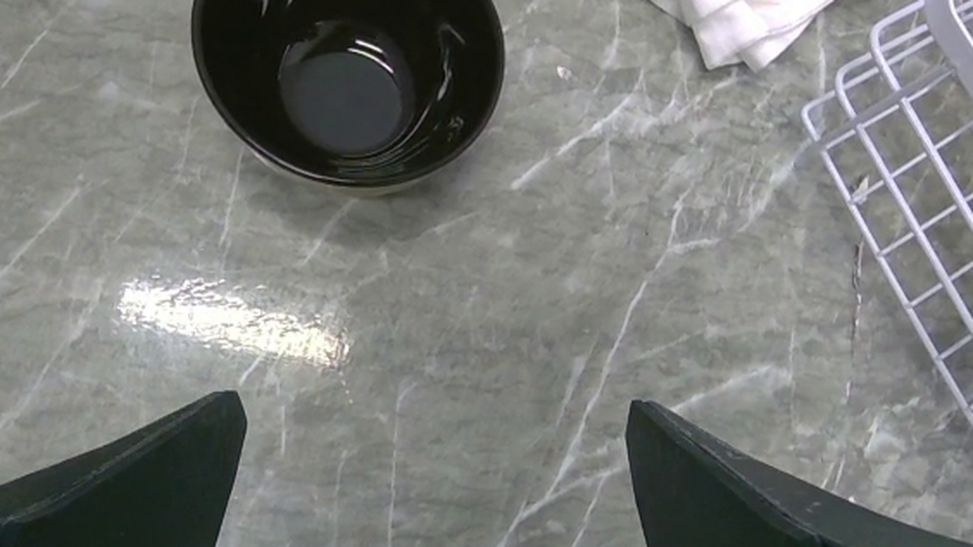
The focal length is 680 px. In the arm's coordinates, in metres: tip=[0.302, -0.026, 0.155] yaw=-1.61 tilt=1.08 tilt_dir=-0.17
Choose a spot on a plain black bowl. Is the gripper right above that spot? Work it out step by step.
Plain black bowl: pixel (351, 50)
Spot straight below the gripper: (364, 431)
Offset right in the picture ≈ -0.014 m
Offset up in the picture ≈ 0.164 m
Picture right, in the arm's axes = (cos(yaw), sin(yaw)) = (cos(-1.61), sin(-1.61)) = (-0.039, -0.999)
Picture up, in the arm's axes = (-sin(yaw), cos(yaw)) = (0.999, -0.039)
Move = offset right × picture right + offset up × picture up = -0.014 × (-0.039, -0.999) + 0.164 × (0.999, -0.039) = (0.164, 0.008) m
Target = tip + move = (0.302, -0.026) + (0.164, 0.008) = (0.466, -0.018) m
Distance to move = √(0.164² + 0.008²) = 0.164 m
Lined up (within 0.02 m)? 0.164 ≥ 0.02, so no
